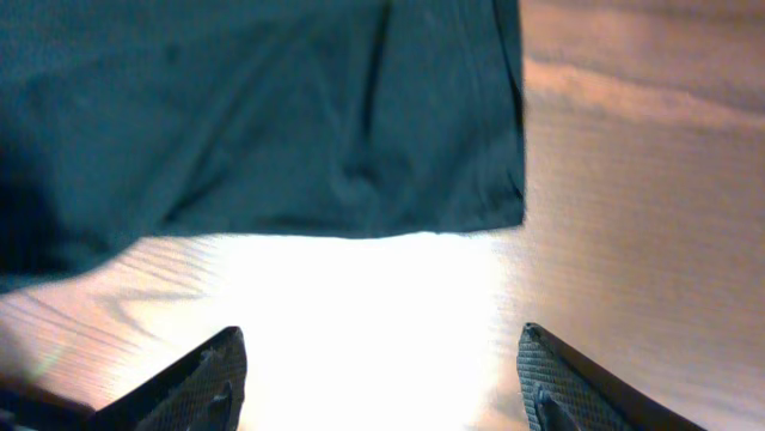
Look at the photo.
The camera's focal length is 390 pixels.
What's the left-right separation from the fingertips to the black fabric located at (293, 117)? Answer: 5.1 cm left
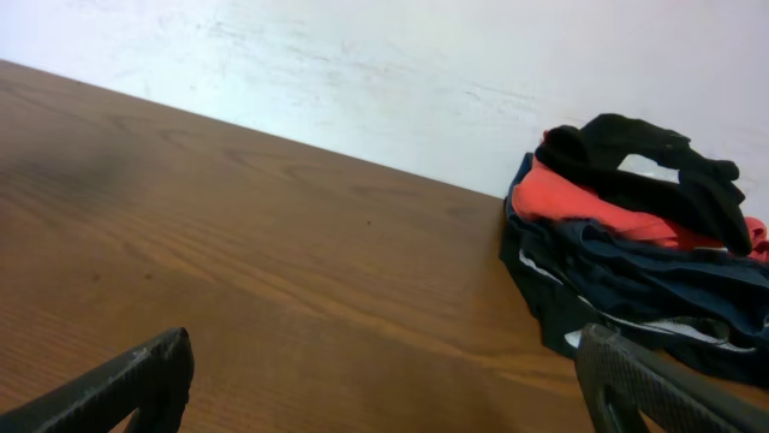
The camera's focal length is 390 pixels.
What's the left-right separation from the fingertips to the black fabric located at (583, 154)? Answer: 19.8 cm right
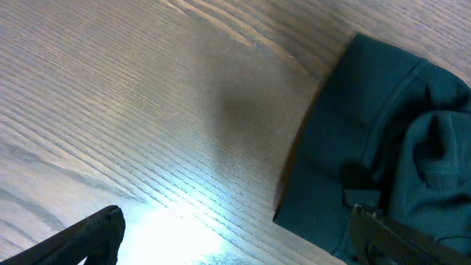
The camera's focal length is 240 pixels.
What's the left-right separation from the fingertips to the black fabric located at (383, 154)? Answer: 13.3 cm right
